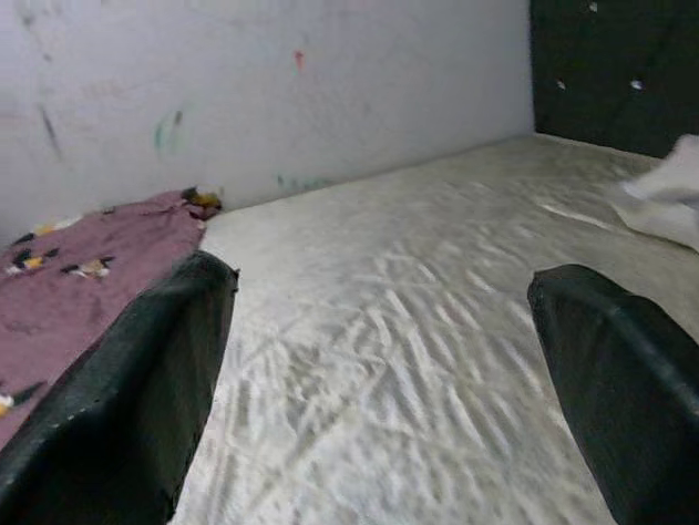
### What depth does the camera see the spot at (439,201) at?
(a) 327.8 cm
(b) 571.0 cm
(c) 108.1 cm
(d) 188.2 cm
c

### What is the depth value of the spot at (42,320)?
(a) 388.9 cm
(b) 184.7 cm
(c) 87.7 cm
c

### Distance, the spot at (16,104) to the spot at (487,326)?
(a) 286.9 cm
(b) 135.0 cm
(c) 1295.7 cm
(d) 609.7 cm
b

